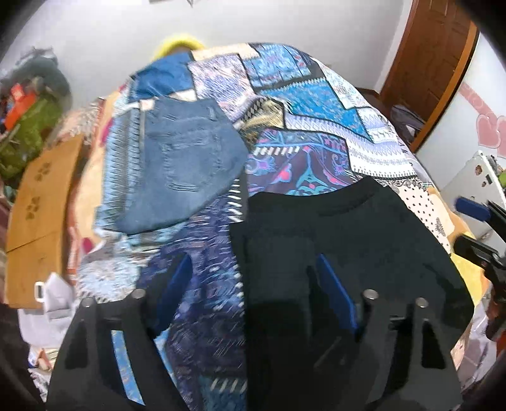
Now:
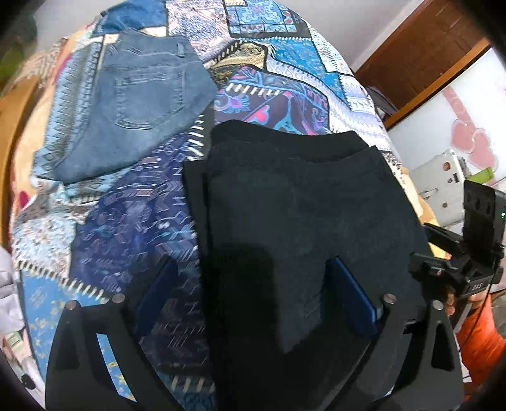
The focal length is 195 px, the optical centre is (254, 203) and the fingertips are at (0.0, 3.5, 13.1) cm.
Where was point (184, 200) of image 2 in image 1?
[229, 250]
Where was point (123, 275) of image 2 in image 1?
[181, 305]
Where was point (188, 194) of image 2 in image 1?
[233, 246]
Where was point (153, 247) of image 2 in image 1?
[206, 284]
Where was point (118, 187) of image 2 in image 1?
[175, 240]
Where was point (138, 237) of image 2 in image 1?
[194, 277]
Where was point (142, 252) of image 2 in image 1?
[197, 288]
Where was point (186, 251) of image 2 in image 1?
[231, 287]
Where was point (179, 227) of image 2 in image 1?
[225, 269]
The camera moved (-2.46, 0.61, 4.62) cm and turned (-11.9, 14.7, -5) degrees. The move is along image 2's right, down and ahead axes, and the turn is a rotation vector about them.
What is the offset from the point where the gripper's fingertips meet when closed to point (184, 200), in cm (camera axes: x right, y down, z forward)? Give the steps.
Same point in image 1: (229, 250)
Lens distortion: too large to triangulate
Depth ≈ 14.0 cm
Right of the camera ≈ -5.2 cm
Down from the camera ≈ -0.2 cm
Offset = (right, down, depth) - fingertips = (-5.2, -0.2, 14.0) - (0.0, 3.5, 13.1) = (-5.2, -3.7, 0.9) cm
Would the fingertips close on that exact spot? no
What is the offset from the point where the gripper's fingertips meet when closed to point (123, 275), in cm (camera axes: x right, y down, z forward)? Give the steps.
Same point in image 1: (181, 305)
Lens distortion: too large to triangulate
Depth ≈ 13.0 cm
Right of the camera ≈ -11.2 cm
Down from the camera ≈ 6.2 cm
Offset = (right, down, depth) - fingertips = (-11.2, 6.2, 13.0) - (0.0, 3.5, 13.1) = (-11.2, 2.7, -0.1) cm
Would the fingertips close on that exact spot? no
